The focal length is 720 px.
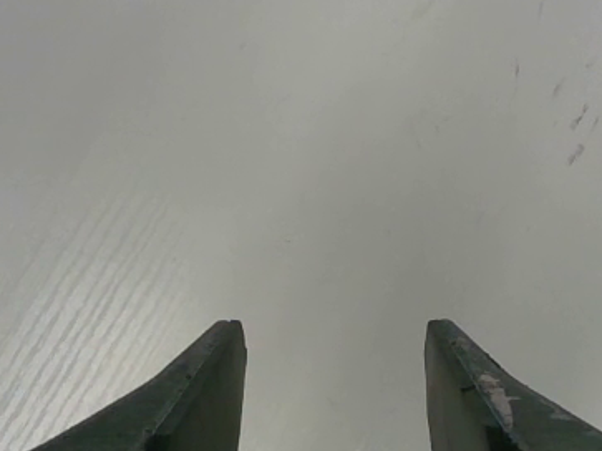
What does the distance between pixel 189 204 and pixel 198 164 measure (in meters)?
0.016

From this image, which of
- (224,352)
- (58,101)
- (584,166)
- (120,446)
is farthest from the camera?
(584,166)

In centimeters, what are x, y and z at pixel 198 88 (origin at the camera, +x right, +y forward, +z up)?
(-3.9, 28.0, 5.2)

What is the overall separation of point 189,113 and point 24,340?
10.4 cm

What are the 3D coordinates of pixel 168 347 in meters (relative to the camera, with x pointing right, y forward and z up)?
(-0.050, 0.272, -0.046)

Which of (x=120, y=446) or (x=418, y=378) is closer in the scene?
(x=120, y=446)

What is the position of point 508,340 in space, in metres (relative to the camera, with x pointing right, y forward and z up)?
(0.085, 0.287, -0.047)

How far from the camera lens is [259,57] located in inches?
11.16

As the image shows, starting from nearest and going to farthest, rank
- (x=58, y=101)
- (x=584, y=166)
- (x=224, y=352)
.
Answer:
(x=224, y=352) < (x=58, y=101) < (x=584, y=166)

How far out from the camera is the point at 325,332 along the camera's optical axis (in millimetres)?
279

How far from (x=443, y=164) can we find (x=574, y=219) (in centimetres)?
6.1

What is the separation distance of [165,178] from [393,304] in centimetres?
10.1

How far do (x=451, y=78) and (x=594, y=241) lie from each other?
0.298 ft

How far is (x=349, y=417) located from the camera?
27.8 cm

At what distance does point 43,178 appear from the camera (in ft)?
0.890

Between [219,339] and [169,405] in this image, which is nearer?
[169,405]

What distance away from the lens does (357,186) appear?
0.284m

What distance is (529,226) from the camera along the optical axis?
0.957ft

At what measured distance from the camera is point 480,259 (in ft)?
0.946

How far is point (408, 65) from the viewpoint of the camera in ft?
0.952

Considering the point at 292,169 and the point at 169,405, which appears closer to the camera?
the point at 169,405

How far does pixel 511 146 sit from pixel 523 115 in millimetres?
14

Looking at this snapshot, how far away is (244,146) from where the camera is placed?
0.280m
